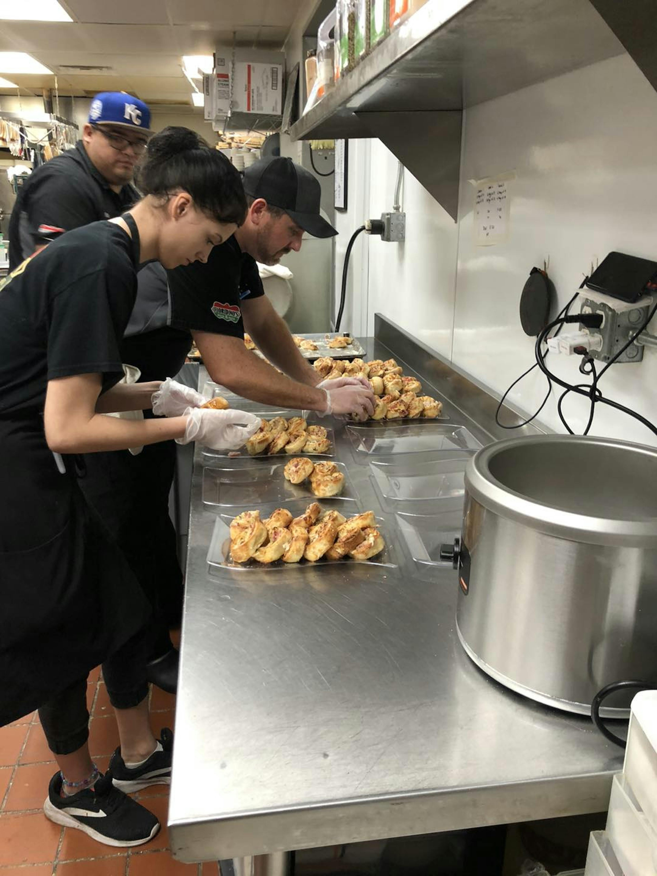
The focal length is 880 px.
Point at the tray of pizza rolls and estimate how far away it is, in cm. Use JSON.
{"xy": [299, 538], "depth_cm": 158.1}
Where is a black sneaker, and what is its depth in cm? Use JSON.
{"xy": [102, 813], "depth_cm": 208.3}
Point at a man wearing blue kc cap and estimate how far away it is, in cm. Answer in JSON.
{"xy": [82, 177], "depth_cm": 278.0}
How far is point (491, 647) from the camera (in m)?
1.27
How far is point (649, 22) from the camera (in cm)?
122.9
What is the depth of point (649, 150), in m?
1.54
